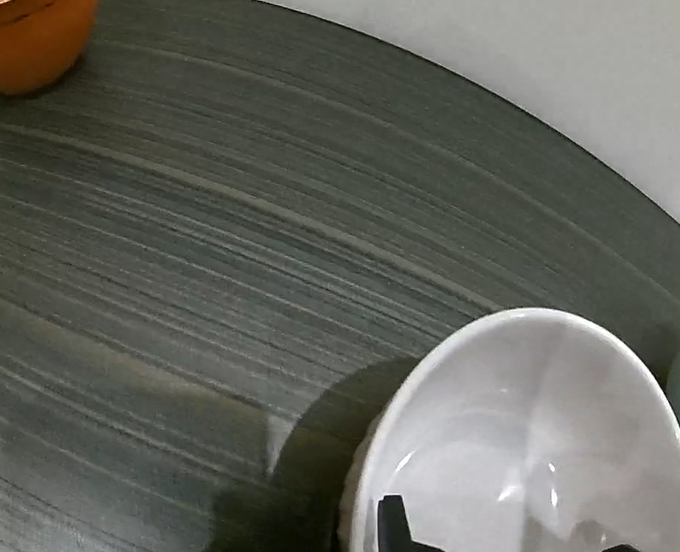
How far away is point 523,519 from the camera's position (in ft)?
0.446

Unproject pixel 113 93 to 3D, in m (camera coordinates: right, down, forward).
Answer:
(-0.099, -0.087, 0.177)

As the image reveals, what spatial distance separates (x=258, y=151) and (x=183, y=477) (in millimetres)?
123

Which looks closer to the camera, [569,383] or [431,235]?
[569,383]

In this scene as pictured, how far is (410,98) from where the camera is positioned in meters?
0.214

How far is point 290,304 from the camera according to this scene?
150 millimetres

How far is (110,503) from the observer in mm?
109

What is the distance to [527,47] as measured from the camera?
0.215 m

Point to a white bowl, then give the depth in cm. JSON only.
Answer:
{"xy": [528, 436], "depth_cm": 14.7}

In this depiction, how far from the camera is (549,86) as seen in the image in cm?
22.8

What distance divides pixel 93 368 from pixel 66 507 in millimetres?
44

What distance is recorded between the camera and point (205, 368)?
0.134m

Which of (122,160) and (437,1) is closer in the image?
(122,160)

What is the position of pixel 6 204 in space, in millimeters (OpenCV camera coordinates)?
(-127, -37, 143)

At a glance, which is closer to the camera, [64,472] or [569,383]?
[64,472]

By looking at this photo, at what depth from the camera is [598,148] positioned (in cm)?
24.3

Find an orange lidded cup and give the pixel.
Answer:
(23, 25)

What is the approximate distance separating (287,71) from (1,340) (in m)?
0.164

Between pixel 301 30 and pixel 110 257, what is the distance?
15.7 centimetres

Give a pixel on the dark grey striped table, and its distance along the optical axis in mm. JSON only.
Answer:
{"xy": [138, 242], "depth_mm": 148}
